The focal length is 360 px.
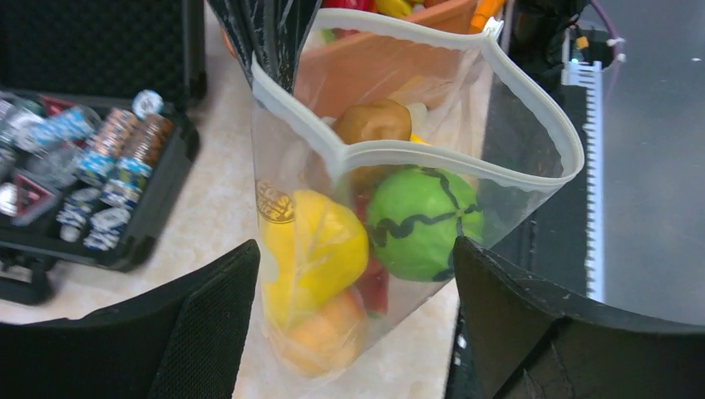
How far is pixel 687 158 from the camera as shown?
0.398m

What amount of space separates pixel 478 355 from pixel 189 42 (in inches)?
19.11

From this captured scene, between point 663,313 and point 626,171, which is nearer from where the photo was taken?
point 663,313

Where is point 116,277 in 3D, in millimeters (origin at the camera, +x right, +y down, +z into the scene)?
(-293, 94, 431)

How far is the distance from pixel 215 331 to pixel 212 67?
57.0 centimetres

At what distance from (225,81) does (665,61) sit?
0.610 m

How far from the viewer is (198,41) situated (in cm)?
46.1

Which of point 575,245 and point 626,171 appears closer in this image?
point 575,245

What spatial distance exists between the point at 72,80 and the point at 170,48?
0.172 m

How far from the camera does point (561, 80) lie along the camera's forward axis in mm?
466

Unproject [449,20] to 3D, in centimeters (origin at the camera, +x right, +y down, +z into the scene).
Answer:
(8.5, -16.7, 33.1)

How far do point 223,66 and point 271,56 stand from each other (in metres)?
0.482

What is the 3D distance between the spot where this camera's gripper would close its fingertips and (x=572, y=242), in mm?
319

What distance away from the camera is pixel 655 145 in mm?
411

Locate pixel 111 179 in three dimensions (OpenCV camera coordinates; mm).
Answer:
(-285, -24, 411)

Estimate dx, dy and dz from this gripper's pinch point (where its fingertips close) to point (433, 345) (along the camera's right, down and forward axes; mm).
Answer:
(75, 125, 206)

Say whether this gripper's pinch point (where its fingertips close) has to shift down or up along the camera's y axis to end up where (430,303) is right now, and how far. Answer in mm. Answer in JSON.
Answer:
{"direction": "down", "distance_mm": 89}

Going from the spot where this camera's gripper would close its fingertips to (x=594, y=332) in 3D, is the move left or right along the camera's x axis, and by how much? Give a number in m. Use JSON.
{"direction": "right", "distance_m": 0.038}

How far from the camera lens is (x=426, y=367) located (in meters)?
0.347

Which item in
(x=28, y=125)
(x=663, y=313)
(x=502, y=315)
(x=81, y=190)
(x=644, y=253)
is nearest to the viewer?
(x=502, y=315)

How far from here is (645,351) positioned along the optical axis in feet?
0.155

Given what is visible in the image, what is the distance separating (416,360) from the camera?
0.351 metres

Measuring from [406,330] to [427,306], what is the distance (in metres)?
0.033

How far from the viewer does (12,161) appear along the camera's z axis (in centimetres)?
45.5

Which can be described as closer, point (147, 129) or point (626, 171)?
point (626, 171)

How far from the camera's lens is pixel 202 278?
96 millimetres

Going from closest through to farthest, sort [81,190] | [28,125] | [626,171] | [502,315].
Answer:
[502,315], [626,171], [81,190], [28,125]
